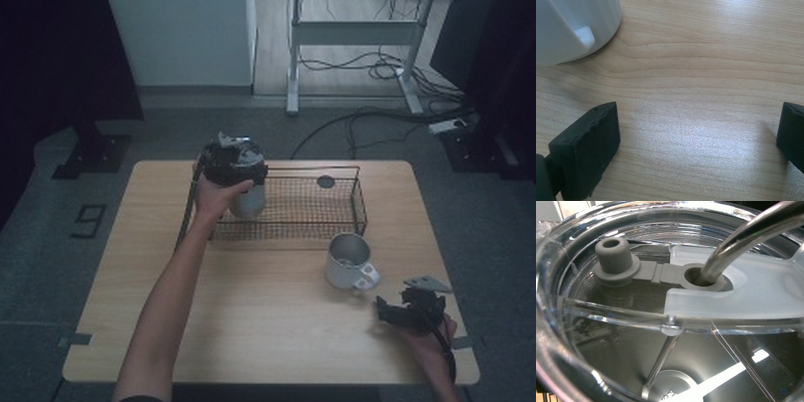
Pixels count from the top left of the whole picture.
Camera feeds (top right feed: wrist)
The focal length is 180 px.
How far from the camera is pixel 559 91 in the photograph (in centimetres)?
12.1

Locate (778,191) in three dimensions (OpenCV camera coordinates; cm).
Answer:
(5.4, 4.6, 8.7)

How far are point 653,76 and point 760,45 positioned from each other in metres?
0.082

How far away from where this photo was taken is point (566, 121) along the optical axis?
11.1 centimetres

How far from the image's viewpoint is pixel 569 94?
0.119 m

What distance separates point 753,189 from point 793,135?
35 millimetres

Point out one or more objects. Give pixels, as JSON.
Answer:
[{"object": "mug", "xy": [555, 25]}]

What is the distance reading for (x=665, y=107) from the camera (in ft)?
0.365

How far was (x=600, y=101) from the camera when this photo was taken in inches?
4.55

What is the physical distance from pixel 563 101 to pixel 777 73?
0.140 meters

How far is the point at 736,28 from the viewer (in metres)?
0.138

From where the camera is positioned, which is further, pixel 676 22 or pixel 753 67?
pixel 676 22

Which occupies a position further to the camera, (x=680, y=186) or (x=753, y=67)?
(x=753, y=67)

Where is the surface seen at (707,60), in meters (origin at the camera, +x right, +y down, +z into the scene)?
(0.026, -0.028, 0.126)

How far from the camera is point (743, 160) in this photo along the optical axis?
94mm

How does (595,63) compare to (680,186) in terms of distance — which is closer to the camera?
(680,186)

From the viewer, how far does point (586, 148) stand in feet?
0.217

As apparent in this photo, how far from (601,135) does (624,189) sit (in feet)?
0.115
